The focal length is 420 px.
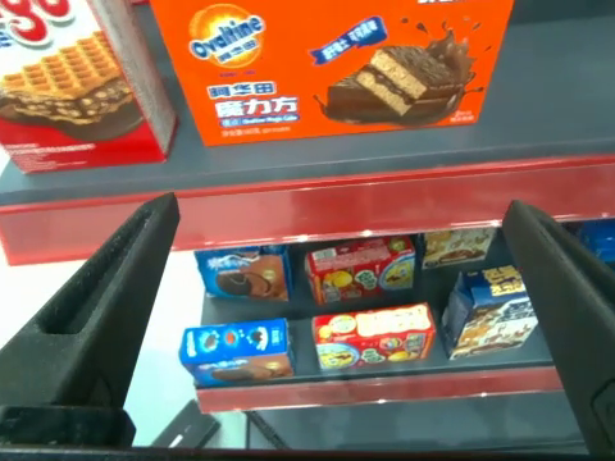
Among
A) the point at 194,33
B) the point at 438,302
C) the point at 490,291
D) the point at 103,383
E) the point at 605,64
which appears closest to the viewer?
the point at 103,383

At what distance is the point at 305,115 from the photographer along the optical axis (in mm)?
255

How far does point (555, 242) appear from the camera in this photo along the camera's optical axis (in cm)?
10.5

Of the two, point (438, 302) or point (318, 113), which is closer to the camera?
point (318, 113)

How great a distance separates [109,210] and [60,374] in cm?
20.8

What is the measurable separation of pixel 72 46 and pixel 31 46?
0.019 metres

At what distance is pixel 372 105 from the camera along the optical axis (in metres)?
0.251

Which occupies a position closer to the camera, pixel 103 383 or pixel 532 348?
pixel 103 383

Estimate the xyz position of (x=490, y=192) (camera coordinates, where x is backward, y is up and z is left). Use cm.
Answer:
(-26.0, 2.3, -11.1)

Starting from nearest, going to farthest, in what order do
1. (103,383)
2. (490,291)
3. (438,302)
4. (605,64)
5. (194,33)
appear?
(103,383)
(194,33)
(605,64)
(490,291)
(438,302)

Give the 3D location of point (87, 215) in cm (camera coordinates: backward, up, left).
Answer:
(-26.2, 0.9, 13.6)

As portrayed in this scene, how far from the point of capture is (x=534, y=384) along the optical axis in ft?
1.859

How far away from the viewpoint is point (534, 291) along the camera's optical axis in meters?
0.111

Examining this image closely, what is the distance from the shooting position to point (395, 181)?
0.250 m

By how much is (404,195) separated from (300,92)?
0.085 meters

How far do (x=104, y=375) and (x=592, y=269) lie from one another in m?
0.107

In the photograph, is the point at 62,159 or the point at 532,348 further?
the point at 532,348

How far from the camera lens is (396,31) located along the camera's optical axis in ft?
0.701

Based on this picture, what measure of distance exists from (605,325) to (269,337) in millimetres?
486

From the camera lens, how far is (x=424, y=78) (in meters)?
0.237

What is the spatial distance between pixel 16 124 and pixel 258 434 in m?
0.784

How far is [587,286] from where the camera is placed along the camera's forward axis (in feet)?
0.302

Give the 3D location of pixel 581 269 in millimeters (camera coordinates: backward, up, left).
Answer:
(-98, -9, -63)
